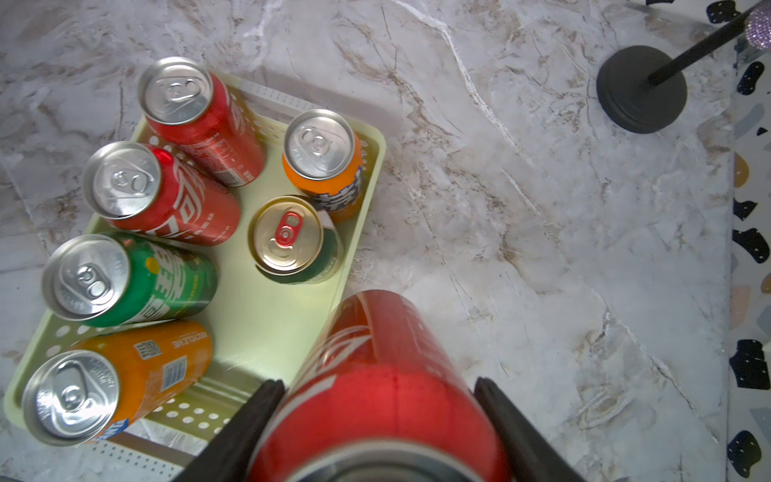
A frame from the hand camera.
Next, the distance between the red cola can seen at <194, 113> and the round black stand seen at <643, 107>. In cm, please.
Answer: Approx. 50.6 cm.
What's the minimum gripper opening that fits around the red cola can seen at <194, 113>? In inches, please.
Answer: Approx. 2.3 in.
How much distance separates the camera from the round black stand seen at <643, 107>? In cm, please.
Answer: Approx. 34.7 cm.
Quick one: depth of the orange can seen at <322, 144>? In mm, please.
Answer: Approx. 208 mm.
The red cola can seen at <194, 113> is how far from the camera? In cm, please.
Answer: Approx. 20.7 cm.
